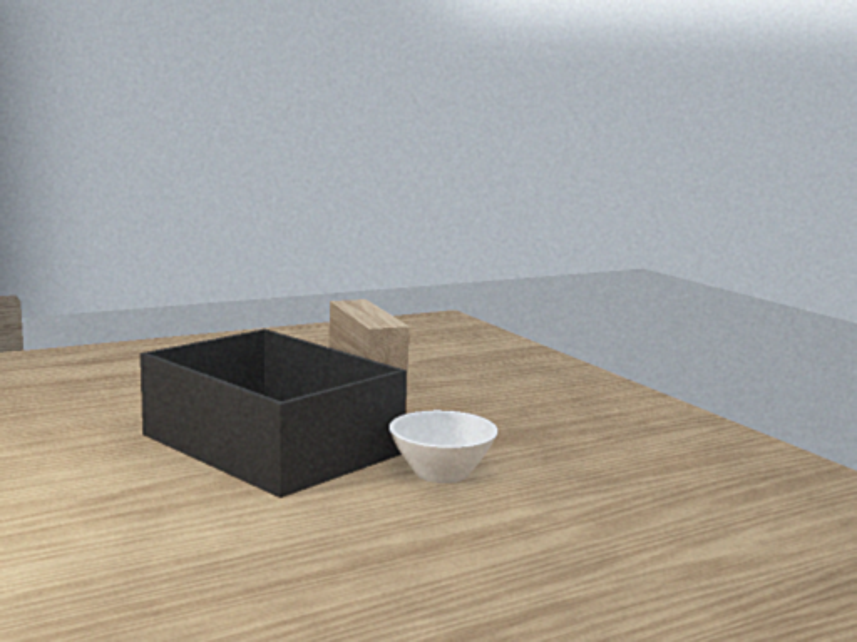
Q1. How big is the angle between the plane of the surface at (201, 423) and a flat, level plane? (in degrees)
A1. 90 degrees

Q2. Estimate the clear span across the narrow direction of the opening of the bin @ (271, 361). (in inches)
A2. 5.3 inches

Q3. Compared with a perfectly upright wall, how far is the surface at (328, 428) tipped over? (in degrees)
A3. 0 degrees

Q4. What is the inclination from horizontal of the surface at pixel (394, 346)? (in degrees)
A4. 90 degrees

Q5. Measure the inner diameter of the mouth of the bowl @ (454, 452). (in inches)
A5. 3.3 inches

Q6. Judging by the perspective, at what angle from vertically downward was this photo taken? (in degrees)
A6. 77 degrees

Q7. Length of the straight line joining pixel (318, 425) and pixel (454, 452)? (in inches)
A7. 4.4 inches

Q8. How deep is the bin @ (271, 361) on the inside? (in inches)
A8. 2.9 inches

